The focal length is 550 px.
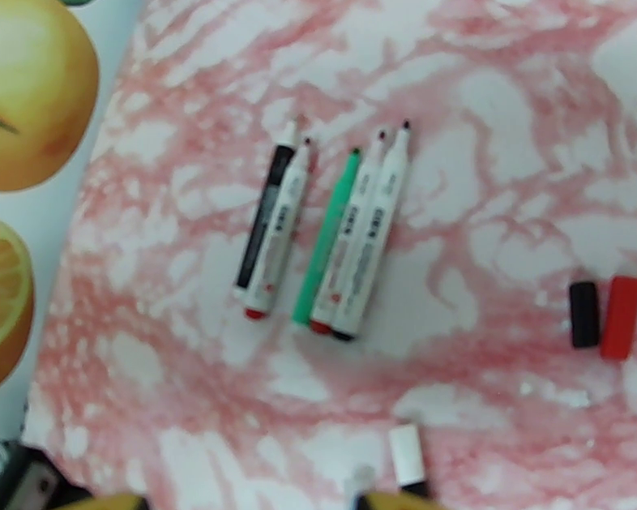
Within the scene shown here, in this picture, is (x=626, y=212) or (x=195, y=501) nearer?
(x=626, y=212)

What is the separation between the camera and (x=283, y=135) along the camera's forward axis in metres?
0.39

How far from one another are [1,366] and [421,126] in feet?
2.00

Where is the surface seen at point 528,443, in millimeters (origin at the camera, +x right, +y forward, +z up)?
(107, 242, -92)

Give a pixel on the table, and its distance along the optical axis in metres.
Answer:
(498, 67), 0.300 metres

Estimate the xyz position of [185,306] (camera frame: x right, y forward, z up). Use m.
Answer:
(-0.106, 0.426, -0.041)

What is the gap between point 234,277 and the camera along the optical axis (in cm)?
39.7

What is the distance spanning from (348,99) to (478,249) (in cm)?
15.0

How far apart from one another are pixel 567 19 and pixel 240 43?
0.978 feet

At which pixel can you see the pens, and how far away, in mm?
[374,230], 314 mm

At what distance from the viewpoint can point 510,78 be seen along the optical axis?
11.57 inches

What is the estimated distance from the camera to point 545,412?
242 millimetres

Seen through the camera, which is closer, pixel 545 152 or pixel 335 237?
pixel 545 152

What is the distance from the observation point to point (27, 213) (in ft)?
2.07

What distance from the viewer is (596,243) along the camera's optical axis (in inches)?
9.65

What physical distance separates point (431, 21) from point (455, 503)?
0.30 metres

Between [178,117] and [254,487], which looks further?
[178,117]

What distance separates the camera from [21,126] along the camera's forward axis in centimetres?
60.5

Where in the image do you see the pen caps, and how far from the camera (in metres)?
(619, 316), 0.218 metres

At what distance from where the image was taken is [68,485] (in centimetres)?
15.6
